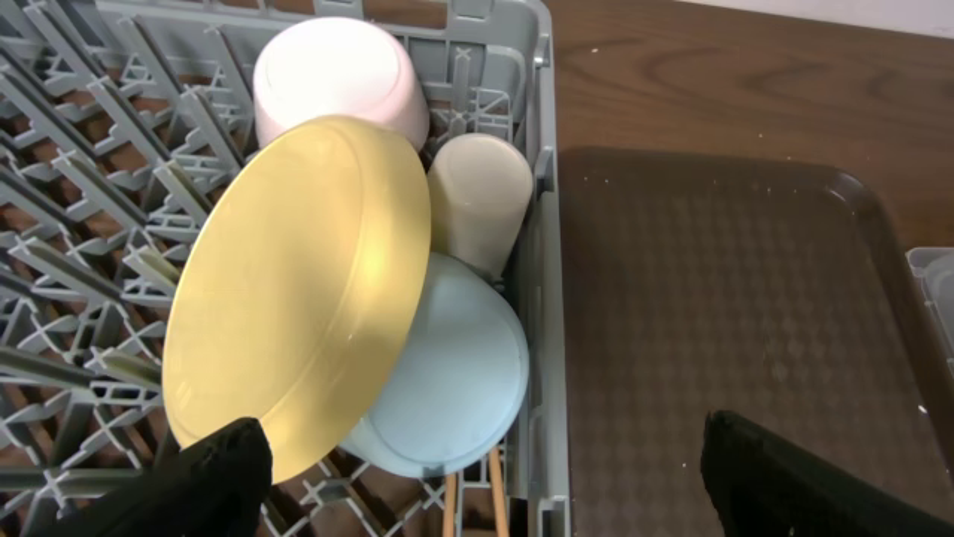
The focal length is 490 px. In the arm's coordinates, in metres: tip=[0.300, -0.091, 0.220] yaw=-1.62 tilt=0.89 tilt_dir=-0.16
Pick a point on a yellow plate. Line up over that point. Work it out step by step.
Yellow plate: pixel (303, 281)
Going straight down, the gripper lands at: (434, 468)
Offset right in the picture ~ -0.058 m
Offset up in the picture ~ 0.067 m
Picture right, in the arm's axes = (cos(yaw), sin(yaw)) = (cos(-1.62), sin(-1.62)) = (-0.049, -0.999)
Picture up, in the arm's axes = (-sin(yaw), cos(yaw)) = (0.999, -0.049)
Move = offset right * picture right + offset up * picture up = -0.058 * (-0.049, -0.999) + 0.067 * (0.999, -0.049) = (0.070, 0.055) m
Goal = tip + move = (0.300, -0.091) + (0.070, 0.055) = (0.370, -0.036) m
Distance to move = sqrt(0.070**2 + 0.055**2) = 0.089 m
Already lined up (within 0.02 m)? 0.089 >= 0.02, so no
